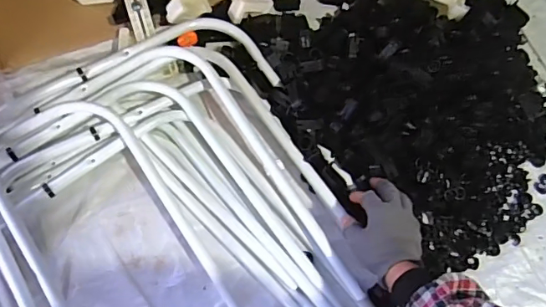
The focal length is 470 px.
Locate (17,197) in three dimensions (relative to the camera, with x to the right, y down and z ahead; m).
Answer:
(-0.345, 0.061, 0.632)

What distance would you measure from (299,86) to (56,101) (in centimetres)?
34.1

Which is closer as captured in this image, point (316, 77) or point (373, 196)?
point (373, 196)

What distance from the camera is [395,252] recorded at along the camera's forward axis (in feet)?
1.704

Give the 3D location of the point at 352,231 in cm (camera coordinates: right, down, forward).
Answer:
(9.8, 9.7, 57.2)

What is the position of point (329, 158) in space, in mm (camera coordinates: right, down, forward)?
(80, 9, 673)

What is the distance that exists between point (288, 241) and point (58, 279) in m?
0.316

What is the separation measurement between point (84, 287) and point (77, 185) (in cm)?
14.9

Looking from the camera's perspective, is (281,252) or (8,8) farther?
(8,8)

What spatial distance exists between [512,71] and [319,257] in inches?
17.00

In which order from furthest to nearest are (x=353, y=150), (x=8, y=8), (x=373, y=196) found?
(x=8, y=8) → (x=353, y=150) → (x=373, y=196)

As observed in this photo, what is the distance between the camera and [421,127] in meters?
0.667

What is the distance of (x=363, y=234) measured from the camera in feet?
1.823

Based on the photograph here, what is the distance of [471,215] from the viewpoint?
671 mm

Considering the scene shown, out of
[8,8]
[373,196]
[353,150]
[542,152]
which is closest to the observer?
[373,196]

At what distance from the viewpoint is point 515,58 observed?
2.508 feet

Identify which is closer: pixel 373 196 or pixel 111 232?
pixel 373 196

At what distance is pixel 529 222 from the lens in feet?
2.230

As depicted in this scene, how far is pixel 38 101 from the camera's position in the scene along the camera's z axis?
662mm

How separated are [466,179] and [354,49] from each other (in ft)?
0.857

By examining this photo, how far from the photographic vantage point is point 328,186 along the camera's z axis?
65.1 centimetres

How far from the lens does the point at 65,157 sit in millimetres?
658

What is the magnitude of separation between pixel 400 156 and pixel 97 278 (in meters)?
0.449
